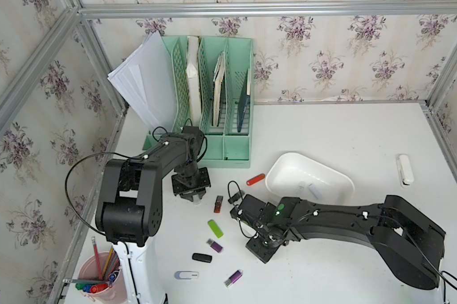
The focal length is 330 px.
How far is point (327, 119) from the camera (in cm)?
124.7
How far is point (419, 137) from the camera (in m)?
1.14
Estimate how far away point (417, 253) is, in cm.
48.6
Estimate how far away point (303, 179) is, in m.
1.03
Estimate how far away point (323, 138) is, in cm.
113.8
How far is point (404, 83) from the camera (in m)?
1.23
